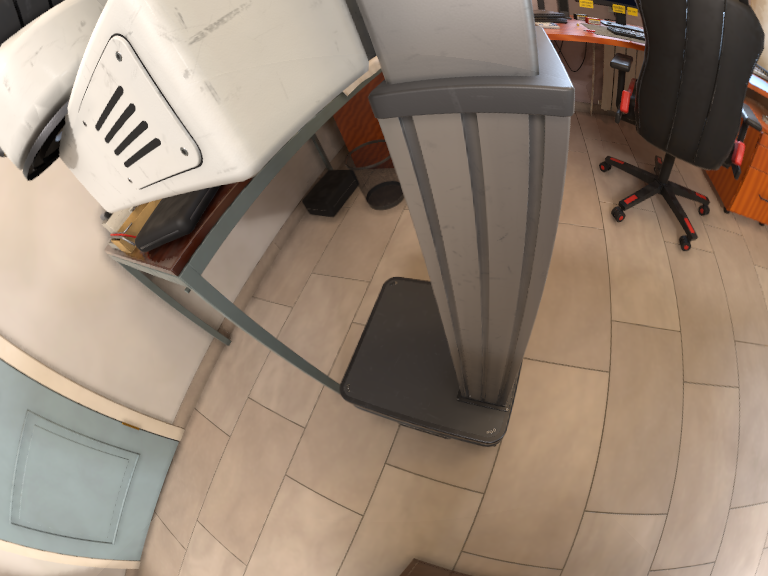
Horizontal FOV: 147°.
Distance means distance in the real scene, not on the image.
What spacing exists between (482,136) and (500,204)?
0.049 meters

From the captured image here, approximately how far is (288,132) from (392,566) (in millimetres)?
1039

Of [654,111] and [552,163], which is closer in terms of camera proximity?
[552,163]

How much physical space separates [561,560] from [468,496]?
37.7 cm

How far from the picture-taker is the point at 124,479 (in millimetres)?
755

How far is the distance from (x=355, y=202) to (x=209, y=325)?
1.003m

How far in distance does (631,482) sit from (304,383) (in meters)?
1.196

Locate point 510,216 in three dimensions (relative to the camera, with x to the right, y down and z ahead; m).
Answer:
(0.082, -0.046, 0.178)

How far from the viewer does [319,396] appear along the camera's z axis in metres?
1.029

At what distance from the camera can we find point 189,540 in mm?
762

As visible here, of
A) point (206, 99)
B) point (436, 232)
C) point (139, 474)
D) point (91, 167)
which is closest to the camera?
point (206, 99)

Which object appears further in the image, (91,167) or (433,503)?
(433,503)

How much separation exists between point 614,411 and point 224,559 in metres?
1.509

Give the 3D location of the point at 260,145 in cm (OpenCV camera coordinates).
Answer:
(-3.7, -4.3, 7.7)

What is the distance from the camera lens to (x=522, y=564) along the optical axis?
522 millimetres

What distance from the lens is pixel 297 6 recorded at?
2.76 inches

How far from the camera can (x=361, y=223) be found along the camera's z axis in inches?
58.74

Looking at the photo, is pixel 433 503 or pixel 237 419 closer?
pixel 433 503

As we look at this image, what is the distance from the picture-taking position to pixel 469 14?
0.305ft

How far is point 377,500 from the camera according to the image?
76.4cm

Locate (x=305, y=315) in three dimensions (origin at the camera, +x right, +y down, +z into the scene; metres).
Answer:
(-0.340, 0.119, 1.261)

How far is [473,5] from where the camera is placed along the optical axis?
0.289 ft

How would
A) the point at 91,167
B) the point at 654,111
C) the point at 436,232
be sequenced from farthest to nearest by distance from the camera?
the point at 654,111
the point at 436,232
the point at 91,167
